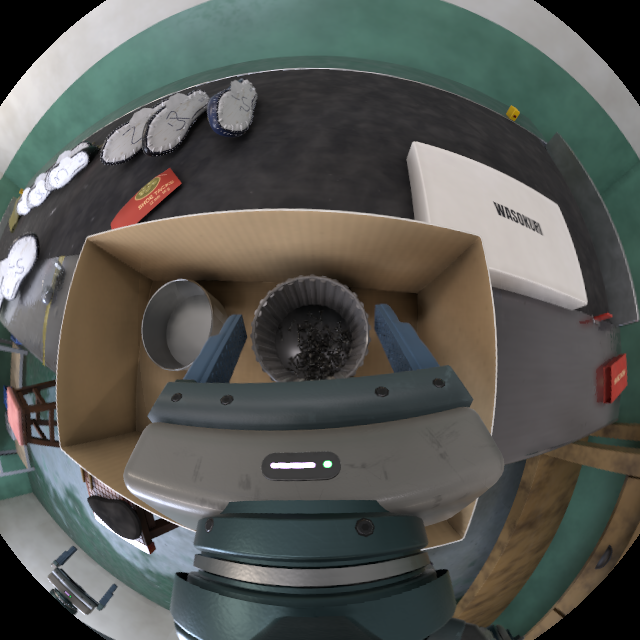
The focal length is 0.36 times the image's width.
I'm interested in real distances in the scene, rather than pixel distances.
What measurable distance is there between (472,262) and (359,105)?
0.429 m

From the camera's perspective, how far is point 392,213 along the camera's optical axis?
0.820 ft

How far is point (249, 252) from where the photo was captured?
0.542 feet

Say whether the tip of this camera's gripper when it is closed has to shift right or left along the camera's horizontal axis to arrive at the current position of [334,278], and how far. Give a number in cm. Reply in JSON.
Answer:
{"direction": "right", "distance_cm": 2.1}

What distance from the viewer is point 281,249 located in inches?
6.27

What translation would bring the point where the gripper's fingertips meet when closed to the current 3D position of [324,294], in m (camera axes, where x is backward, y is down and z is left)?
(-0.022, -0.021, -0.011)

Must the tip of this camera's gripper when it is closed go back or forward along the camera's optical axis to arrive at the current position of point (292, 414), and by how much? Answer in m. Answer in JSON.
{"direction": "back", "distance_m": 0.100}

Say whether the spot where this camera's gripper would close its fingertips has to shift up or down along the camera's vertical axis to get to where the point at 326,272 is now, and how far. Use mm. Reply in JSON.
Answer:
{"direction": "up", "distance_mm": 41}

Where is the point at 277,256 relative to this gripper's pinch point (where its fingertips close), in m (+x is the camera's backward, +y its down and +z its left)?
(-0.007, -0.049, 0.025)

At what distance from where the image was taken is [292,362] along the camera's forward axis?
0.667 feet

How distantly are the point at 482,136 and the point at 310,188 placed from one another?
1.456 feet

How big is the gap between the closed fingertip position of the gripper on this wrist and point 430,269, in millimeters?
104

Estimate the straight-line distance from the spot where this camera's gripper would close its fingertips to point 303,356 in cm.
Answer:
4.9

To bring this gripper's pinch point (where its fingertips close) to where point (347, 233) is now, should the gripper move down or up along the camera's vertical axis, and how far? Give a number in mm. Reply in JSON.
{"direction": "up", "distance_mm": 53}

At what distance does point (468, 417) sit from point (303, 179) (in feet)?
0.997

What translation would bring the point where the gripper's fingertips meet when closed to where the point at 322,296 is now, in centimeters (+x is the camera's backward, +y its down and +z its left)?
(-2.6, -2.0, -1.0)

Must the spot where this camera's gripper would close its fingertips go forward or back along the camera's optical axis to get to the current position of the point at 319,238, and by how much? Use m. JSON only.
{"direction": "back", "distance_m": 0.022}

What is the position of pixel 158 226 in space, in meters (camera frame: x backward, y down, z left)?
(-0.124, -0.064, 0.111)

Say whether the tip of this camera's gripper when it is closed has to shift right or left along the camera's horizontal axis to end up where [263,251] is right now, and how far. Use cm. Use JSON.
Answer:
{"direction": "left", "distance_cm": 3.4}

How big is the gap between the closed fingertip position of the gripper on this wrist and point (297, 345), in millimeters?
50
